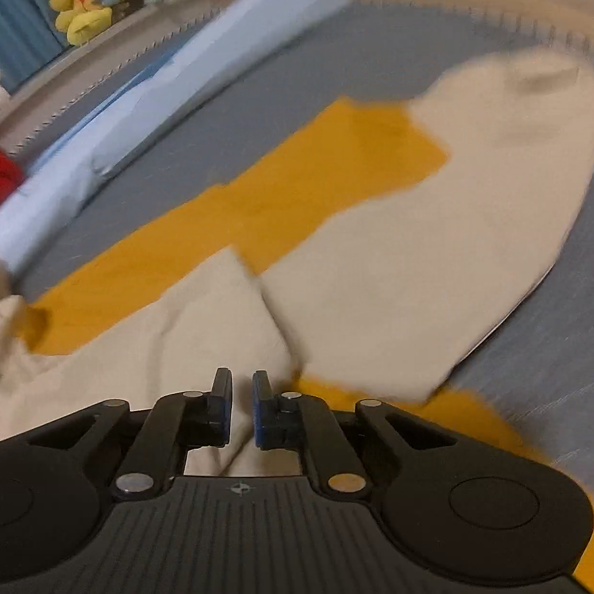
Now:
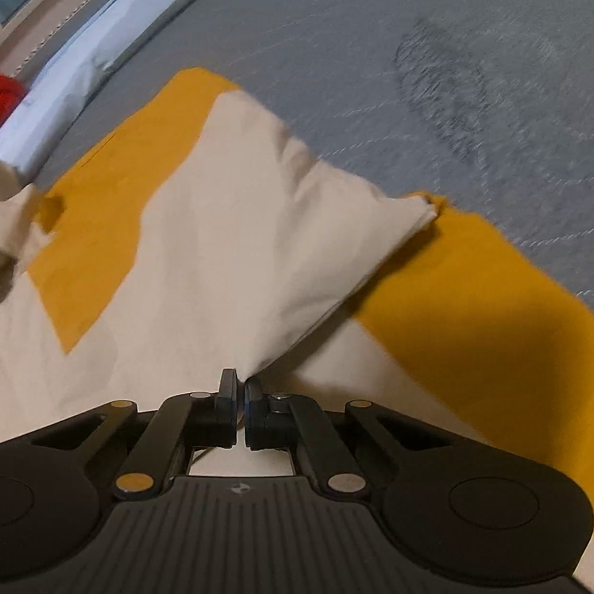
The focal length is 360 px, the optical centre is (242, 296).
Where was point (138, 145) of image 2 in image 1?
[130, 277]
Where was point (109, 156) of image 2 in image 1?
[100, 281]
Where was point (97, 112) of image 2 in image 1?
[91, 223]
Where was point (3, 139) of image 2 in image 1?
out of view
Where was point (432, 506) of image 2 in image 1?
on the gripper
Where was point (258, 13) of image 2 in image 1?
[262, 136]
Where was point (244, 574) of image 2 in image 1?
on the gripper
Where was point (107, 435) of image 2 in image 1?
on the gripper
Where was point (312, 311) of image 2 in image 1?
hidden
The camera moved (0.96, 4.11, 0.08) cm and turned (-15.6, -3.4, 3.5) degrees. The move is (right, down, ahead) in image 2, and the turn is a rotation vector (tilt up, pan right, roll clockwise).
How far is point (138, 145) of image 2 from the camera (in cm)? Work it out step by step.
Same point in image 1: (130, 277)
Lens distortion: too large to triangulate
Estimated depth ≈ 28.5 cm
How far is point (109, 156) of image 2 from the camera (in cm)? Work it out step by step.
Same point in image 1: (100, 281)
Lens distortion: too large to triangulate
Estimated depth ≈ 30.3 cm
